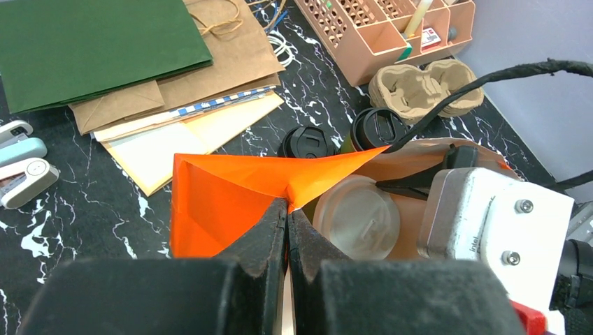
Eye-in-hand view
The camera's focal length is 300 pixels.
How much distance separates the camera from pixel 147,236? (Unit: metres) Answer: 0.398 m
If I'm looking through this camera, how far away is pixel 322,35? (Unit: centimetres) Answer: 60.7 cm
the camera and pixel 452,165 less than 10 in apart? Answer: Yes
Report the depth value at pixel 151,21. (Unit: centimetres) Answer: 46.9 cm
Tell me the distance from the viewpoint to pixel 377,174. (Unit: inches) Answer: 11.1 in
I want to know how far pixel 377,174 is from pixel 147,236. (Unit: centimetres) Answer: 30.6 cm
